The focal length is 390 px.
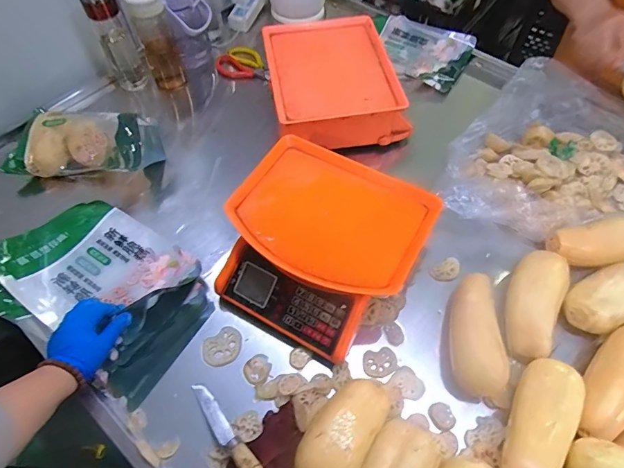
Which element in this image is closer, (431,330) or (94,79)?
(431,330)

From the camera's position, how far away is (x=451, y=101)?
96.4 cm

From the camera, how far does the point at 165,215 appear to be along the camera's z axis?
2.654 feet

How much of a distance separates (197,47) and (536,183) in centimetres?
88.4

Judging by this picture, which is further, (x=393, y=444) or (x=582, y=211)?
(x=582, y=211)

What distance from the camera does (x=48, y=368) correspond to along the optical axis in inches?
20.74

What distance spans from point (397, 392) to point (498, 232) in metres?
0.37

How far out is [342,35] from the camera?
878 mm

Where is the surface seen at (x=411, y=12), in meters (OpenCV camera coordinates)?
(0.310, -0.685, 1.246)

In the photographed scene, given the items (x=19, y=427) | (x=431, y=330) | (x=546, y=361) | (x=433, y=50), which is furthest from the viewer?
(x=433, y=50)

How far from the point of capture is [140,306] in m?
0.63

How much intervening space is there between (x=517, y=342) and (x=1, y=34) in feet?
3.76

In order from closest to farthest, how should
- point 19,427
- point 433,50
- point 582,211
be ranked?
point 19,427
point 582,211
point 433,50

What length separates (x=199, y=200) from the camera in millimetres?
799

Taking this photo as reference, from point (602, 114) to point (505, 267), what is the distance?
1.580 ft

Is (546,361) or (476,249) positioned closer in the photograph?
(546,361)

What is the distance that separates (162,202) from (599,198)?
0.88 m

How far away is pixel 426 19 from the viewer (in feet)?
4.07

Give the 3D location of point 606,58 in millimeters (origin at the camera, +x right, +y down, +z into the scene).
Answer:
(550, -326, 746)

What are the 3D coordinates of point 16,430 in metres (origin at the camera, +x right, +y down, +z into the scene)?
(-0.350, 0.232, 0.452)

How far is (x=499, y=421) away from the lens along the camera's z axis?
0.54 m

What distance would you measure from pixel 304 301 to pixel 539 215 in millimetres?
450

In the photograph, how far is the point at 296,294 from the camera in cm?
59.5
